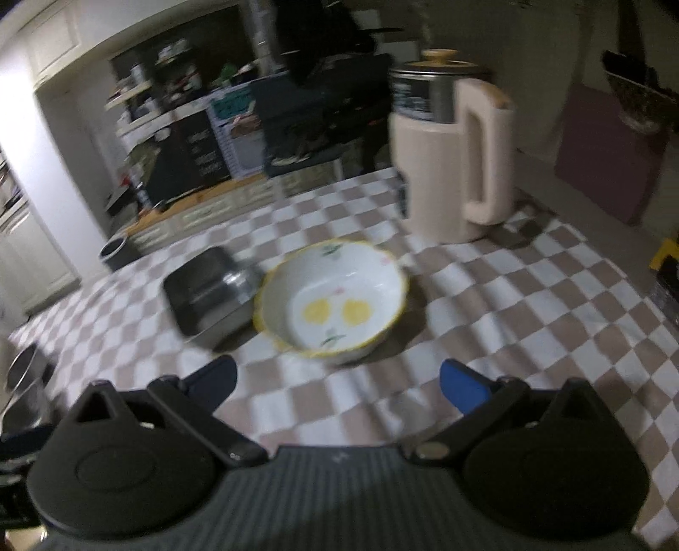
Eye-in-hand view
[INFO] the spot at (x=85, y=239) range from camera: 164 cm
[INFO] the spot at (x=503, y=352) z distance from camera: 25 cm
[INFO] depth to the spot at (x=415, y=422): 23 cm
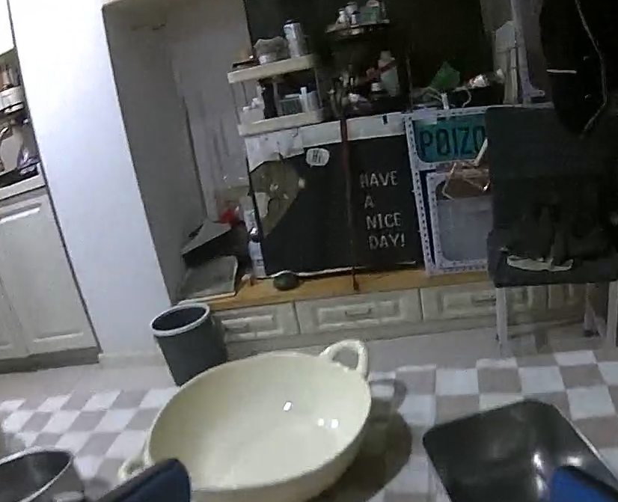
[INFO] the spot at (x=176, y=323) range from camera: 210 cm
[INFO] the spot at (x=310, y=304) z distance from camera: 206 cm
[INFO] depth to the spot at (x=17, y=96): 206 cm
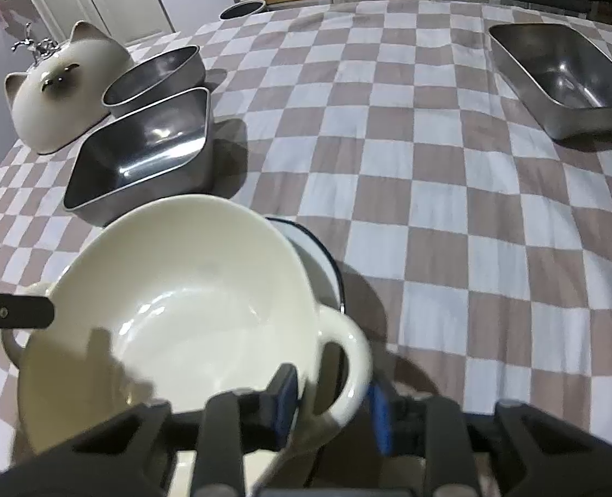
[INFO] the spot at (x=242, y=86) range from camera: 39 cm
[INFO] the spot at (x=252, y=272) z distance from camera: 21 cm
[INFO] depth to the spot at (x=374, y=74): 35 cm
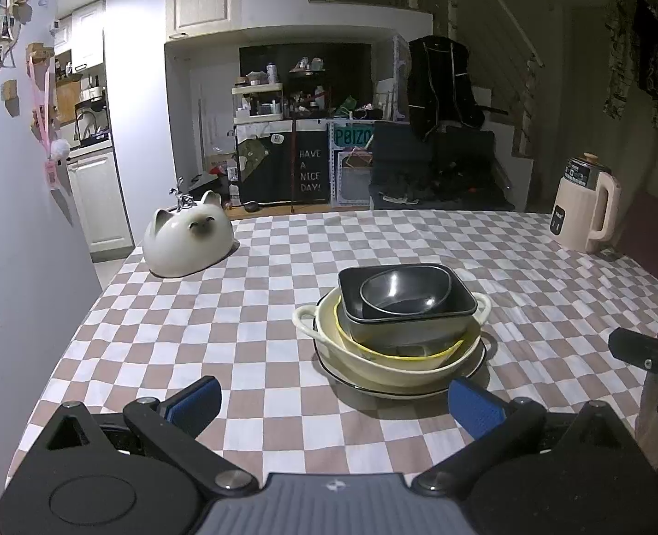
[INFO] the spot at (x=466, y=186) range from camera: 195 cm
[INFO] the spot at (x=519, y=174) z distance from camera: 224 cm
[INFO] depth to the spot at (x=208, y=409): 12 cm
